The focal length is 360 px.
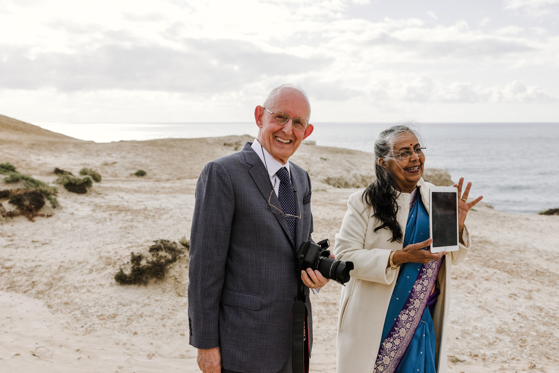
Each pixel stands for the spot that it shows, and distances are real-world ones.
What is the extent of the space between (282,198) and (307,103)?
0.52 metres

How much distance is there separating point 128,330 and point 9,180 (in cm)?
812

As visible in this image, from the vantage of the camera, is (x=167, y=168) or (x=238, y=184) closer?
(x=238, y=184)

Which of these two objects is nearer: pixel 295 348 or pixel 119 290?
pixel 295 348

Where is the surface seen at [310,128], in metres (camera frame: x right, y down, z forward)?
(0.17, -0.32, 1.99)

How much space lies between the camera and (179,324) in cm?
484

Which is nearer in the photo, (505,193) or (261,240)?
(261,240)

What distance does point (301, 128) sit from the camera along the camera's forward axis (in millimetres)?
1832

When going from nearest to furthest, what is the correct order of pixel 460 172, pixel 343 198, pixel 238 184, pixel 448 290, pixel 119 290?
1. pixel 238 184
2. pixel 448 290
3. pixel 119 290
4. pixel 343 198
5. pixel 460 172

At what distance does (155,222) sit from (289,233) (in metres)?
8.34

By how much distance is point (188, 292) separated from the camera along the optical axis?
5.27 ft

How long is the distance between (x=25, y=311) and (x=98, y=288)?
0.99 m

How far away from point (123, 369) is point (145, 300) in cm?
172

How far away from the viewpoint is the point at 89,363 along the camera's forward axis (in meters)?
3.80

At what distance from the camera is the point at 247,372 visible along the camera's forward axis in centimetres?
166

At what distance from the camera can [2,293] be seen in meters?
5.40

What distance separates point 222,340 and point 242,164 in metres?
0.83

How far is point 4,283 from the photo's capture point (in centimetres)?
573

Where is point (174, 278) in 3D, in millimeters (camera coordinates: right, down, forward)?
(-1742, 1531, 5977)

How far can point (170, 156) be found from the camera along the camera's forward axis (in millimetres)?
25188

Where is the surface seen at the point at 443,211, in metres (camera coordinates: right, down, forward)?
(0.91, 0.14, 1.99)

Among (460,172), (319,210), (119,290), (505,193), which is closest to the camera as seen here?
(119,290)

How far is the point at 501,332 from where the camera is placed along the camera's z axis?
4.82 meters
